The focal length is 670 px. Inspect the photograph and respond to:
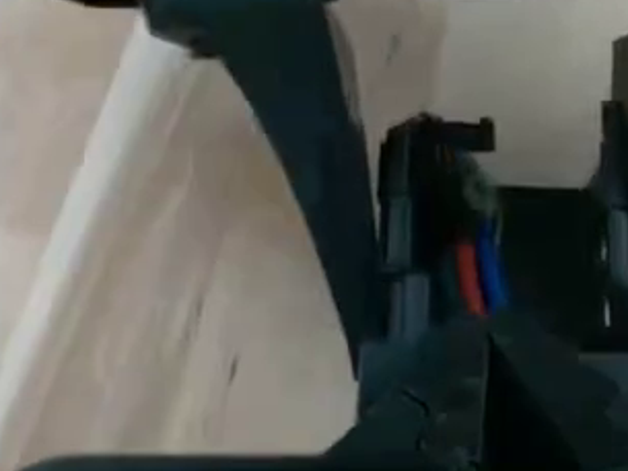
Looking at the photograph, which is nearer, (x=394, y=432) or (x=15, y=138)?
(x=394, y=432)

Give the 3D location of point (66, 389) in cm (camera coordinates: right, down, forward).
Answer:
(-5.1, 3.3, 15.2)

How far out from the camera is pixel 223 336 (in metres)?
0.15

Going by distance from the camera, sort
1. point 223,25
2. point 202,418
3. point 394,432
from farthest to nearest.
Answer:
point 202,418
point 223,25
point 394,432

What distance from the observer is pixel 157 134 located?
16.1 centimetres

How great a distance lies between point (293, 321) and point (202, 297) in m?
0.02

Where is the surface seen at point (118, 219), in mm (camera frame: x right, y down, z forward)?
(-43, -4, 159)

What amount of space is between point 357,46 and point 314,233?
0.06 metres

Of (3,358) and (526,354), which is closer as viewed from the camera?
(526,354)

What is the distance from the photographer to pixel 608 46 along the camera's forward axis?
0.491ft

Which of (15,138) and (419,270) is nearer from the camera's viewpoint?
(419,270)

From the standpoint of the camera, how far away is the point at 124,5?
12.0 cm

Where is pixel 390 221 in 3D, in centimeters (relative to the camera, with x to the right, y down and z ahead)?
(1.4, -0.3, 11.9)

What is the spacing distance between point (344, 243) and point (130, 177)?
6.6 centimetres

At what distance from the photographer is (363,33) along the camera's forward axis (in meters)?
0.16

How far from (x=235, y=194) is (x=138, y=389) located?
1.84 inches

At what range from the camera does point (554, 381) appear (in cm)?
7.4

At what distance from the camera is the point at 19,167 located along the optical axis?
0.538ft

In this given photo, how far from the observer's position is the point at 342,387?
141 mm

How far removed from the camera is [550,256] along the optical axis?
0.385 ft

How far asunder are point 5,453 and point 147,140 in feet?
0.24

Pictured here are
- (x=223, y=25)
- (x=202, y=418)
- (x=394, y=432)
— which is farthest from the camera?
(x=202, y=418)
